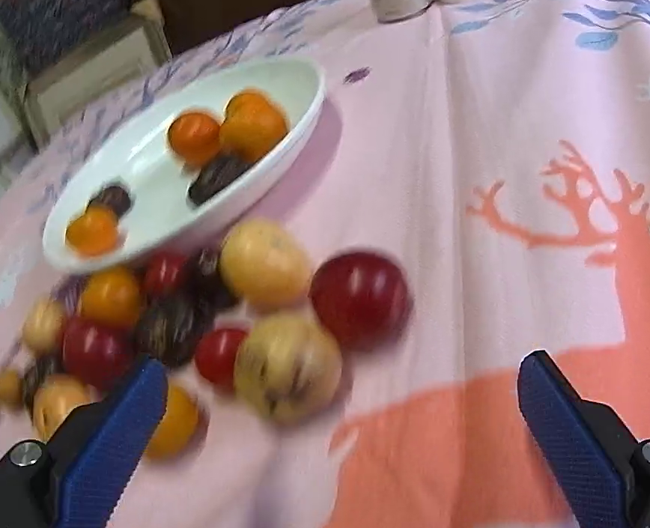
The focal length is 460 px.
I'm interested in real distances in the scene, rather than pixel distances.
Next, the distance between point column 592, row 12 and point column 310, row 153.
It comes to 25.2 cm.
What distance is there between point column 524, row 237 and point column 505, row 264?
approx 1.6 cm
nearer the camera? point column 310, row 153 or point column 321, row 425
Point column 321, row 425, I think.
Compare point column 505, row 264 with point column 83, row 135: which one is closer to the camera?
Point column 505, row 264, it seems.
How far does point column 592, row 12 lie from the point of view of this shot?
About 27.8 cm from the camera.
